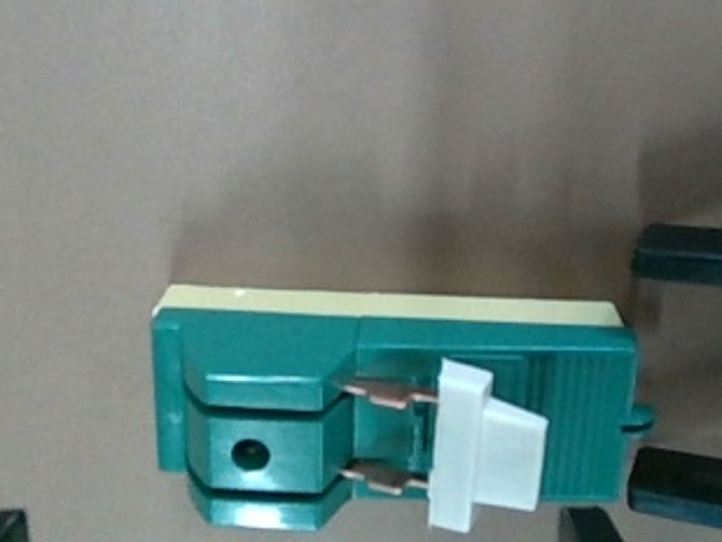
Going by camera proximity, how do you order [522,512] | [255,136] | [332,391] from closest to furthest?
[332,391]
[255,136]
[522,512]

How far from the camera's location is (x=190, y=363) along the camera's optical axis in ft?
0.68

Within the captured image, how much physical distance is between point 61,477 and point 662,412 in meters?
0.17

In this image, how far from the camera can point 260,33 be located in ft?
0.72

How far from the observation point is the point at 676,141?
221mm

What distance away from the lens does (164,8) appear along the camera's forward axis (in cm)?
21.7

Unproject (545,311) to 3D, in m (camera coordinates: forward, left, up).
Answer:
(0.228, -0.046, -0.010)

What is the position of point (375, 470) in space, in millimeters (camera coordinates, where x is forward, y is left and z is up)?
(218, -3, -47)

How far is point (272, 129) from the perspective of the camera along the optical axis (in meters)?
0.23

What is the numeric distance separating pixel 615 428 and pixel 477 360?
1.51 inches

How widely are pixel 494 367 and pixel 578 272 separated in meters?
0.04

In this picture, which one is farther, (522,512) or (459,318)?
(522,512)

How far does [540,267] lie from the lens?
0.769 feet

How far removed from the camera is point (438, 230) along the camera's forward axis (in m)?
0.23

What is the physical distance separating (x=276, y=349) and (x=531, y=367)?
0.06 m

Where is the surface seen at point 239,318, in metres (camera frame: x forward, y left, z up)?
(0.222, 0.030, -0.011)

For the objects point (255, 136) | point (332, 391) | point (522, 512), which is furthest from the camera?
point (522, 512)

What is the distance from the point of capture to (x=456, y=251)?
234 mm

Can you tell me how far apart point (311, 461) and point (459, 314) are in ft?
0.17

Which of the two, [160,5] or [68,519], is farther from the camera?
[68,519]

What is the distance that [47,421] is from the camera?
25.9 cm

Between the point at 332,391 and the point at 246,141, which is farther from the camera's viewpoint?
the point at 246,141
